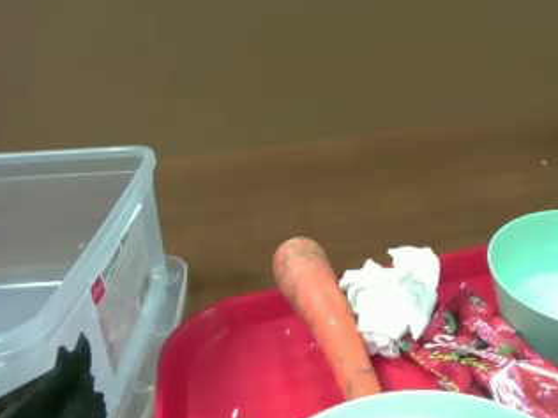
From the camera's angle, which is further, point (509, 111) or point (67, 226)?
point (509, 111)

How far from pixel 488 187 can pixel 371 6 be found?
0.220 metres

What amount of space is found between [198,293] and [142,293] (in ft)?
0.227

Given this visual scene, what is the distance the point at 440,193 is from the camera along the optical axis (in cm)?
50.0

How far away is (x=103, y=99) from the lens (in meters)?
0.588

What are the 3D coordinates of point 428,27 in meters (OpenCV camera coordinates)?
(0.157, -0.192, 0.581)

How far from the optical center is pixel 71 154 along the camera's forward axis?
15.23 inches

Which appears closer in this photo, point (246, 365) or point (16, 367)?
point (16, 367)

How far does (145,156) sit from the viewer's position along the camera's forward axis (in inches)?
14.69

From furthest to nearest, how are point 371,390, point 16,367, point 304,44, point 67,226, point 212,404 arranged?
point 304,44
point 67,226
point 212,404
point 371,390
point 16,367

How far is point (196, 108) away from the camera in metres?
0.600

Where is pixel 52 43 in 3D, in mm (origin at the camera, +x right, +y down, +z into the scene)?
(-203, -153, 560)

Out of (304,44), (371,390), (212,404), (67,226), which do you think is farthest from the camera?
(304,44)

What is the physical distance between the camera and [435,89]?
613 mm

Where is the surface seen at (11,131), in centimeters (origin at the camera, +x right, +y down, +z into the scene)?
(-25.2, -7.5, 59.6)

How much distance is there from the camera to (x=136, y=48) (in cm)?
56.8

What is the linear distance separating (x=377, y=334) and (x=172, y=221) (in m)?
0.247

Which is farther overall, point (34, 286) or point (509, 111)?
point (509, 111)

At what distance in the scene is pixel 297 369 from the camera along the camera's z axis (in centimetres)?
34.0

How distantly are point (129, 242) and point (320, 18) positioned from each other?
0.338 metres

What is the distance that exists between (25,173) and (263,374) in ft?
0.654

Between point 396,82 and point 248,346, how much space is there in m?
0.360

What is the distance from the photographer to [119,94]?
587mm
